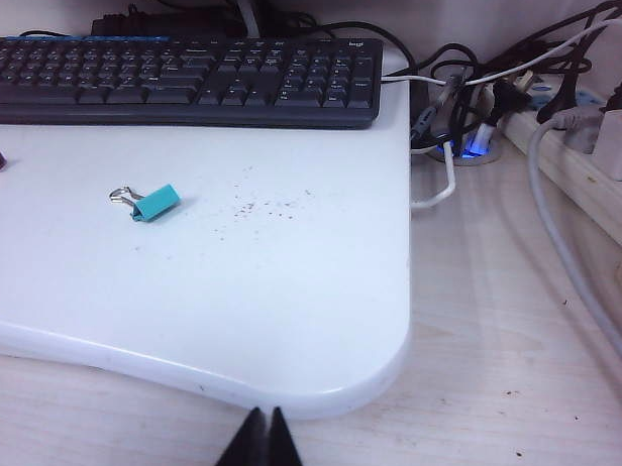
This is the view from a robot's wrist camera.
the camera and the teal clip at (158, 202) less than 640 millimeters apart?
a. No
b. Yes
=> b
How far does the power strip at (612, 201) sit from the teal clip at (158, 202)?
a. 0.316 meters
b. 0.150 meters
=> a
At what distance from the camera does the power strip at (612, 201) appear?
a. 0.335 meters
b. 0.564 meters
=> a
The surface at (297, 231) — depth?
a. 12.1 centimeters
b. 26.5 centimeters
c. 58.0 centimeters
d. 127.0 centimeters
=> b
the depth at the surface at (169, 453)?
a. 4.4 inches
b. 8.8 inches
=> b
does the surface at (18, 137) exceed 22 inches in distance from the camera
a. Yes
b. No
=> b
